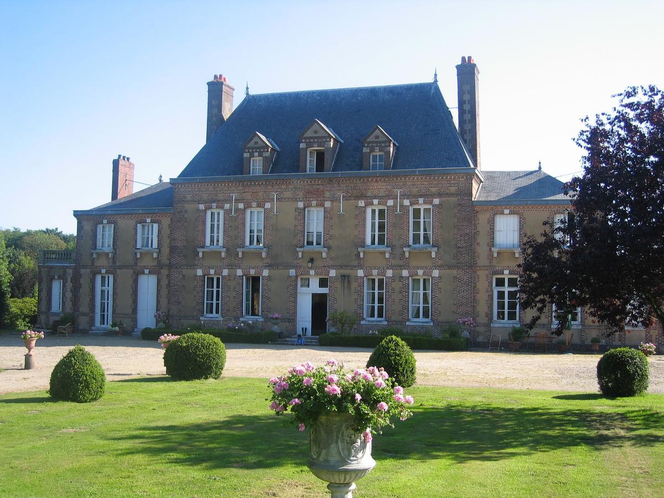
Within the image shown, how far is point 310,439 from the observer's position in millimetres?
6605

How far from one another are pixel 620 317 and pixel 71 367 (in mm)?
10744

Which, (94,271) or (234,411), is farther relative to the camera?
(94,271)

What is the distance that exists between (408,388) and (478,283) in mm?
13969

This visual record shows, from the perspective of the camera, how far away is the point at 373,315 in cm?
2939

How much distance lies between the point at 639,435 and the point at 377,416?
6294 mm

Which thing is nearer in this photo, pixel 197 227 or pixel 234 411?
pixel 234 411

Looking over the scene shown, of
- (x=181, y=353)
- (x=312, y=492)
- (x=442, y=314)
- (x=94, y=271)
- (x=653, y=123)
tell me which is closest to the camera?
(x=312, y=492)

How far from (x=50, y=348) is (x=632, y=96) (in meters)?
21.3

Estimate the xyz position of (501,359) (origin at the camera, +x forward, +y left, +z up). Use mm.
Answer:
(22938, -5686, -3732)

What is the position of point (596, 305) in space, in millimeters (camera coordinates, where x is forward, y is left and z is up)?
(13047, -5065, -1085)

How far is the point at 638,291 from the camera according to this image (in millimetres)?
12336

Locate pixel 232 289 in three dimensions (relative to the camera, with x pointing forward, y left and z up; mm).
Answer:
(31031, 4545, -1825)

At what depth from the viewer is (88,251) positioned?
34.0m

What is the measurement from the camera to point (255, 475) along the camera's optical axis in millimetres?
8211

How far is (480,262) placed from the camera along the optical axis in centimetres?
2845

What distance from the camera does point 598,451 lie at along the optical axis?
960cm

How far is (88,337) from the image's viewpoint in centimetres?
3111

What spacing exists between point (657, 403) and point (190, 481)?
9934 mm

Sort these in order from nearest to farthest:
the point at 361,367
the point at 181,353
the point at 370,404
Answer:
the point at 370,404, the point at 181,353, the point at 361,367

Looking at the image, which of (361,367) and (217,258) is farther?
(217,258)

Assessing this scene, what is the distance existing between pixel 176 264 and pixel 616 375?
2202cm

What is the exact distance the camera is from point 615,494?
7.60m
